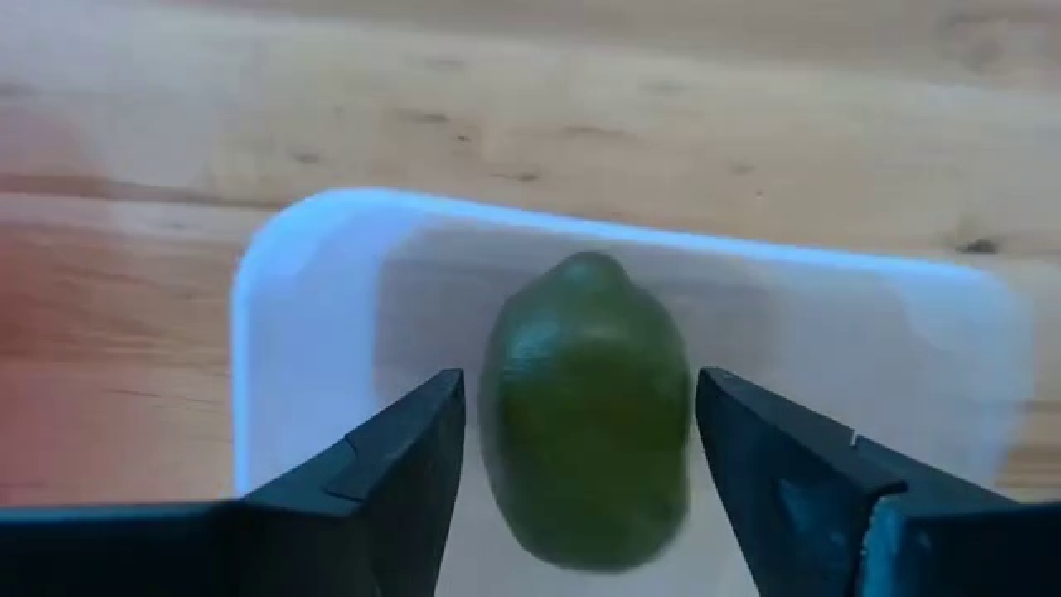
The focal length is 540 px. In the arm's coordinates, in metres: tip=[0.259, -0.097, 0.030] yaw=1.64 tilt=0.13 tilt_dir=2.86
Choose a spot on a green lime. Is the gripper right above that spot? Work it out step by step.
Green lime: pixel (584, 407)
Where the gripper would land: (593, 391)
Offset right in the picture ≈ -0.002 m
Offset up in the picture ≈ -0.001 m
Picture right, in the arm's axes = (cos(yaw), sin(yaw)) = (cos(1.64), sin(1.64)) = (-0.069, 0.998)
Picture up, in the arm's axes = (-sin(yaw), cos(yaw)) = (-0.998, -0.069)
Move = offset right * picture right + offset up * picture up = -0.002 * (-0.069, 0.998) + (-0.001) * (-0.998, -0.069) = (0.001, -0.002) m
Target = tip + move = (0.259, -0.097) + (0.001, -0.002) = (0.260, -0.099) m
Length of the move = sqrt(0.001^2 + (-0.002)^2) = 0.002 m
Lined up (within 0.02 m)? 0.002 < 0.02, so yes
